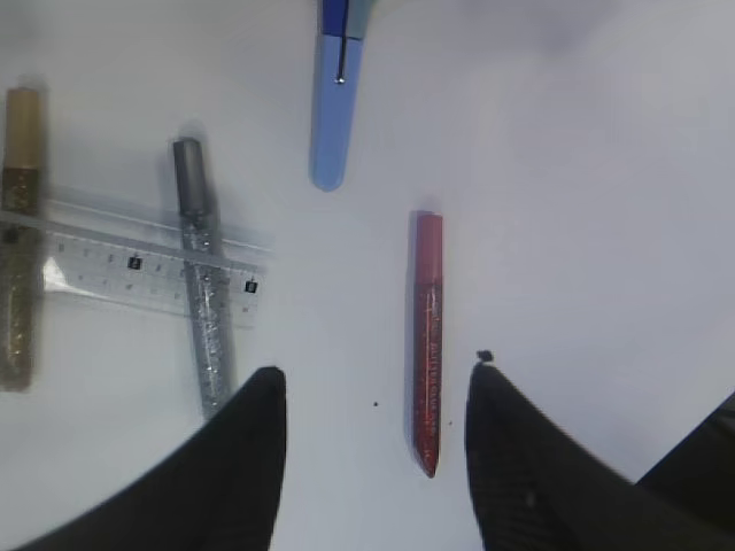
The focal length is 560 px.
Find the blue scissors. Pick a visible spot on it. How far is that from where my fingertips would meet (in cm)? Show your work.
Where the fingertips would meet: pixel (379, 405), depth ~ 12.0 cm
Blue scissors: pixel (346, 17), depth ~ 25.6 cm
Forward = object depth - fingertip depth = 25.6 - 12.0 = 13.6 cm
Right of the fingertips ~ -1.2 cm
Down from the fingertips ~ -14.0 cm
Total distance = sqrt(forward**2 + right**2 + down**2) = sqrt(13.6**2 + (-1.2)**2 + (-14.0)**2) = 19.6 cm
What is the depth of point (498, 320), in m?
0.291
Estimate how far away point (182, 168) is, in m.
0.249
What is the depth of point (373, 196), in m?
0.273
